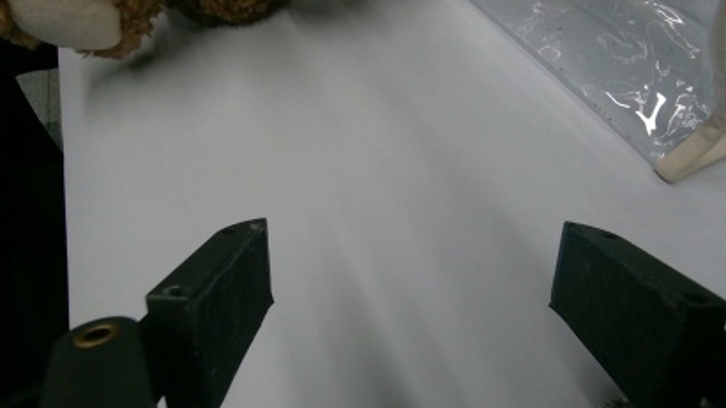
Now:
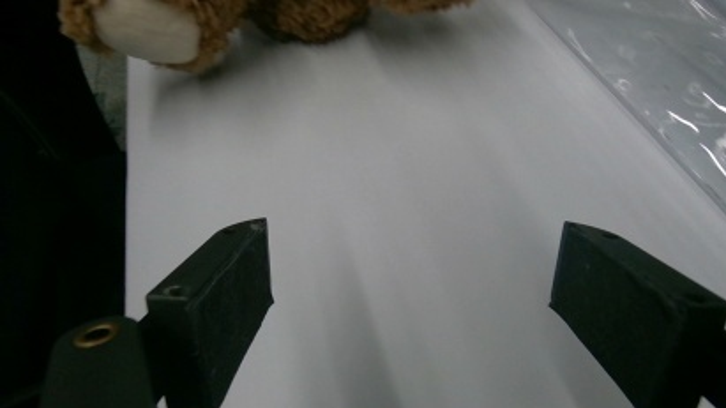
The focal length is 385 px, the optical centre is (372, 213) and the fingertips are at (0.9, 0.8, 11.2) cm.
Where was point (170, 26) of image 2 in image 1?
[87, 8]
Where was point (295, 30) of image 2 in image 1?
[219, 12]
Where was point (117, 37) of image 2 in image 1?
[35, 23]
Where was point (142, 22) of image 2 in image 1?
[58, 5]
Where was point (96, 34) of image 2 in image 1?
[13, 21]
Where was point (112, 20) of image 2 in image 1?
[27, 5]
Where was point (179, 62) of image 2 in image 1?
[104, 48]
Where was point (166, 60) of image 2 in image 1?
[91, 47]
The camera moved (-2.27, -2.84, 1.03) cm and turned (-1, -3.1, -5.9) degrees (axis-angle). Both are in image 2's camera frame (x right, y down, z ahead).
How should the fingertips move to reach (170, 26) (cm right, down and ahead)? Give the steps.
Same point in image 1: (87, 8)
Lens distortion: small
With the camera's turn undone = (87, 8) rotated by (1, 3.1, 5.9) degrees = (137, -20)
Parallax in y = -20 - 26 = -46 px
Pixels from centre = -20 - 213 = -233 px
Depth = (focal length * move down - pixels from centre * move ahead) / parallax = (385 * (-2.84) - (-233) * 1.03) / (-46) = (-1093.4 - (-239.99)) / (-46) = -853.41 / (-46) = 18.6 cm
Right of the camera = (x - centre x) * depth / focal length = (170 - 372) * 18.6 / 385 = -9.8 cm
Down from the camera = (y - centre y) * depth / focal length = (26 - 213) * 18.6 / 385 = -9.0 cm
Offset = (right, down, depth) - fingertips = (-9.8, -9.0, 18.6) - (0.9, 0.8, 11.2) = (-10.7, -9.8, 7.4) cm
Between the fingers? no
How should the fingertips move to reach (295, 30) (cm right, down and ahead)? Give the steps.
Same point in image 1: (219, 12)
Lens distortion: small
With the camera's turn undone = (219, 12) rotated by (1, 3.1, 5.9) degrees = (263, -6)
Parallax in y = -6 - 30 = -36 px
Pixels from centre = -6 - 213 = -219 px
Depth = (focal length * move down - pixels from centre * move ahead) / parallax = (385 * (-2.84) - (-219) * 1.03) / (-36) = (-1093.4 - (-225.57)) / (-36) = -867.83 / (-36) = 24.1 cm
Right of the camera = (x - centre x) * depth / focal length = (295 - 372) * 24.1 / 385 = -4.8 cm
Down from the camera = (y - centre y) * depth / focal length = (30 - 213) * 24.1 / 385 = -11.5 cm
Offset = (right, down, depth) - fingertips = (-4.8, -11.5, 24.1) - (0.9, 0.8, 11.2) = (-5.7, -12.3, 12.9) cm
Between the fingers? no
